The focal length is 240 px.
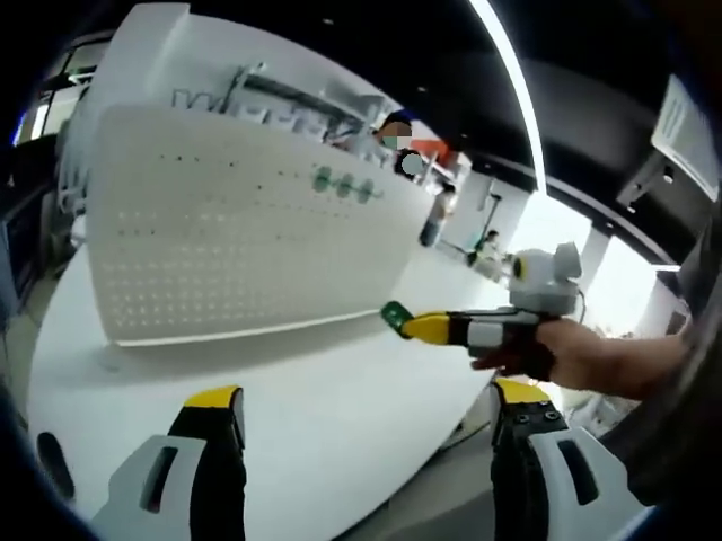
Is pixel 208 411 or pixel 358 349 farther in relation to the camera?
pixel 358 349

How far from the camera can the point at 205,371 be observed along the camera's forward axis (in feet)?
1.004

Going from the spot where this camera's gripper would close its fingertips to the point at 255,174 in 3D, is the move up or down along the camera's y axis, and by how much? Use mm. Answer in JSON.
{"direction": "up", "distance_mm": 195}

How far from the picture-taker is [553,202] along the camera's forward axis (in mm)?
3826

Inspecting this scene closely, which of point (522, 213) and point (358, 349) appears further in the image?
point (522, 213)

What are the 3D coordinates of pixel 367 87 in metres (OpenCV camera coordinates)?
(0.039, -2.620, 2.579)

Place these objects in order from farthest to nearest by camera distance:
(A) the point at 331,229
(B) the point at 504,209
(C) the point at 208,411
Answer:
(B) the point at 504,209 → (A) the point at 331,229 → (C) the point at 208,411

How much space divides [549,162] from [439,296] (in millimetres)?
3972

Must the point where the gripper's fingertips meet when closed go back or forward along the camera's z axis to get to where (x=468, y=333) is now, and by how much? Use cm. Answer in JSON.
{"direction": "forward", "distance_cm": 6.9}

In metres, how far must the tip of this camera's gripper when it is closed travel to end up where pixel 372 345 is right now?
0.439

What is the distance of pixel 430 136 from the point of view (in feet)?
12.629

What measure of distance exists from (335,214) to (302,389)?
31.5cm

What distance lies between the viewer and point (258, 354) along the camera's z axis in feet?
1.291

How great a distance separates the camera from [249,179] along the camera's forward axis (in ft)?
0.959

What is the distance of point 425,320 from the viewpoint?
0.213m

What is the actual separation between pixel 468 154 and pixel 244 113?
449.9 cm

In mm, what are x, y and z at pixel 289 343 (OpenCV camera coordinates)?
(-151, 136, 454)

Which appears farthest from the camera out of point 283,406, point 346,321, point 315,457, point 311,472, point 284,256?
point 346,321

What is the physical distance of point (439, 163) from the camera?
4.269 m

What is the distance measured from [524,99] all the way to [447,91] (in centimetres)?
123.3

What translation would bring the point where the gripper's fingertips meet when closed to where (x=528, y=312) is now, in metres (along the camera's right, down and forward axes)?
(0.157, -0.016, 0.062)

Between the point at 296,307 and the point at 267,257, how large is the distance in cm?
14.0

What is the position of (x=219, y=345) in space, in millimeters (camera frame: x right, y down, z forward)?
(-264, 127, 367)

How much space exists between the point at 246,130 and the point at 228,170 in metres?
0.061

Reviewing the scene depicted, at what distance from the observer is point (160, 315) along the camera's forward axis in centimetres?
28.1

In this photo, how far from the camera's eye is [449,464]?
0.954 feet

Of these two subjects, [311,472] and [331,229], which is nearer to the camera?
[311,472]
